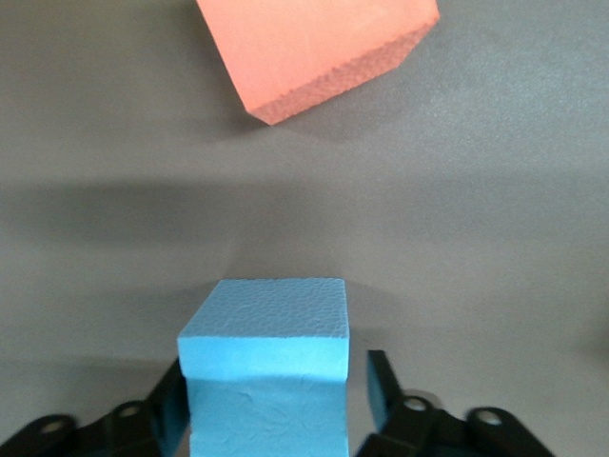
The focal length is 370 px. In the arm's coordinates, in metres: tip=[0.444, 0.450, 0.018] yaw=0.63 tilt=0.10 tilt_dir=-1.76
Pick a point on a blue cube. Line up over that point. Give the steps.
Blue cube: at (264, 366)
Going straight down, the gripper lands at: (282, 364)
Offset right in the image ≈ -0.001 m
Offset up in the image ≈ 0.023 m
Image right, in the arm's axes = (cos(yaw), sin(yaw)) = (cos(0.63), sin(0.63)) = (0.808, 0.589)
Image up, in the arm's axes = (-sin(yaw), cos(yaw)) = (-0.589, 0.808)
Move = offset right × image right + offset up × image up = -0.001 × (0.808, 0.589) + 0.023 × (-0.589, 0.808) = (-0.014, 0.018) m
Goal = tip + move = (0.444, 0.450) + (-0.014, 0.018) = (0.430, 0.468) m
Length of the move = √((-0.014)² + 0.018²) = 0.023 m
Lined up before the move (within 0.02 m)? 0.023 ≥ 0.02, so no
